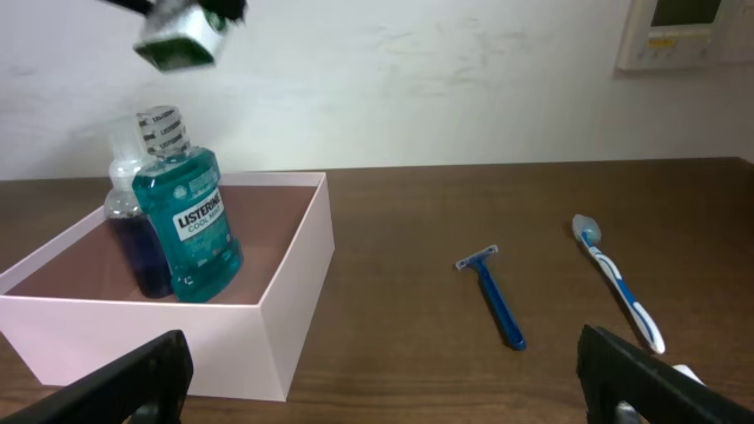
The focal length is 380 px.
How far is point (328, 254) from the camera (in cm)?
39.7
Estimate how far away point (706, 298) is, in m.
0.34
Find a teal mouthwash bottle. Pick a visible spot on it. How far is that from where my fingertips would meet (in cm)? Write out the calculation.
Where the fingertips would meet: at (372, 351), depth ≈ 9.5 cm
Teal mouthwash bottle: at (177, 190), depth ≈ 30.2 cm
Forward = object depth − fingertip depth = 30.2 − 9.5 = 20.7 cm
Right of the fingertips ≈ -15.5 cm
Down from the fingertips ≈ -5.1 cm
Total distance = √(forward² + right² + down²) = √(20.7² + (-15.5)² + (-5.1)²) = 26.4 cm
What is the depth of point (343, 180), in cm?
58.8
